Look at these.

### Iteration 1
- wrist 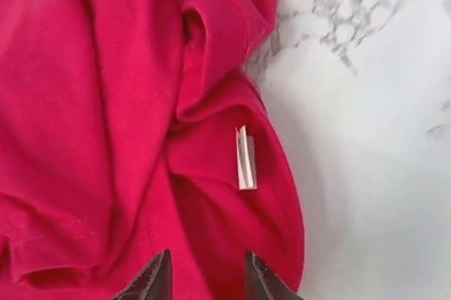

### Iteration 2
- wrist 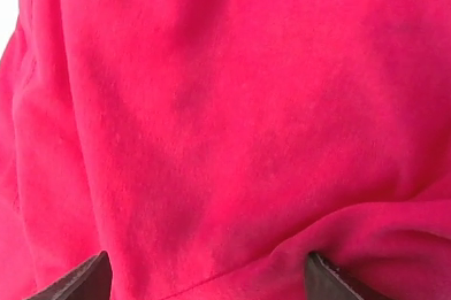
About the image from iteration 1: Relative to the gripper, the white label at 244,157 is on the right.
